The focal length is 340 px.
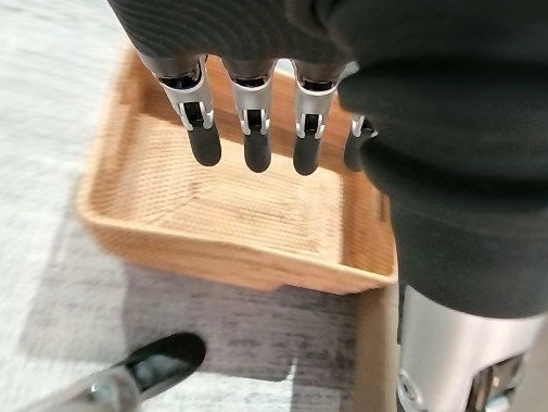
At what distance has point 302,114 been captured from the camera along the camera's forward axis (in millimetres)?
163

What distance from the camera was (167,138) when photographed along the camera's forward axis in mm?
517

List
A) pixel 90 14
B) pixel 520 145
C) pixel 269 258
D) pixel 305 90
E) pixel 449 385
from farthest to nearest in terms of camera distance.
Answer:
1. pixel 90 14
2. pixel 269 258
3. pixel 305 90
4. pixel 449 385
5. pixel 520 145

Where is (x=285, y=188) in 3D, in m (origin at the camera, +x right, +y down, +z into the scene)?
(0.019, -0.028, 0.560)

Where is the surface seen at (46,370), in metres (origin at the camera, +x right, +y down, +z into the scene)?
(-0.309, 0.222, 0.444)

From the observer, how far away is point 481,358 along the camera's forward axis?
0.074m

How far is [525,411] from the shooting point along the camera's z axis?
0.328 meters

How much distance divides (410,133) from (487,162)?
1.3cm

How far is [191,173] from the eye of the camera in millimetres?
511

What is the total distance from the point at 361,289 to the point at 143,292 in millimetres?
336

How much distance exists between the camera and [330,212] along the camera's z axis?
0.570 metres

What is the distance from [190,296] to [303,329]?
0.209 meters

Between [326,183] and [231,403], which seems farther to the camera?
[326,183]

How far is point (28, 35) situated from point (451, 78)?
79.6 centimetres

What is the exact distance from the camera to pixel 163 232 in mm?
347

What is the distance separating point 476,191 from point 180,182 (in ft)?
1.554

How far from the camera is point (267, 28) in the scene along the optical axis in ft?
0.260

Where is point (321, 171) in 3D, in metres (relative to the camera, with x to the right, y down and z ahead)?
(0.082, -0.059, 0.595)

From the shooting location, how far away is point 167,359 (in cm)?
47.5

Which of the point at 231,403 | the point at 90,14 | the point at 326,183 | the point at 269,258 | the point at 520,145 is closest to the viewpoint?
the point at 520,145

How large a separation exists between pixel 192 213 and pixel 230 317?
0.196 metres

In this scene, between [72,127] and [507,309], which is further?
[72,127]
